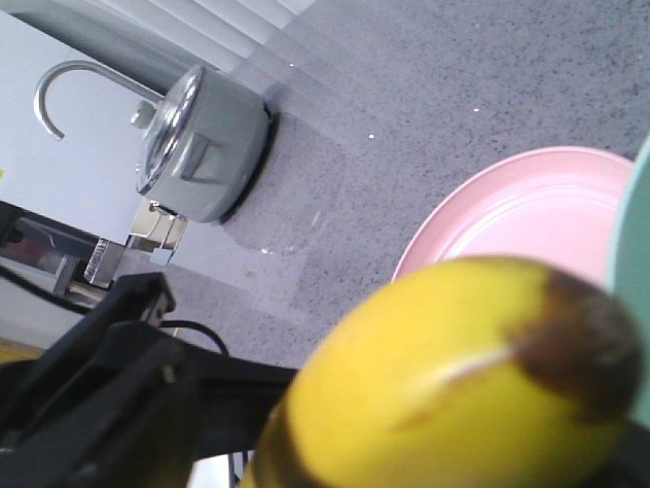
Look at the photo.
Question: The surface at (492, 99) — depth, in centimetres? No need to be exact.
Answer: Approximately 40 cm.

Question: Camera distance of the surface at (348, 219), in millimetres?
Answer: I'd say 514 mm.

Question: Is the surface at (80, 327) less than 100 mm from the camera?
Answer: No

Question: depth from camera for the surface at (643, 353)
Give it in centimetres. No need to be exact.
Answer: 6 cm from the camera.

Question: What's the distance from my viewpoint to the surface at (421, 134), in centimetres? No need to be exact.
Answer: Somewhere near 46 cm.

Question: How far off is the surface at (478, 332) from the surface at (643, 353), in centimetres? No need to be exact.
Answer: Just about 2 cm.

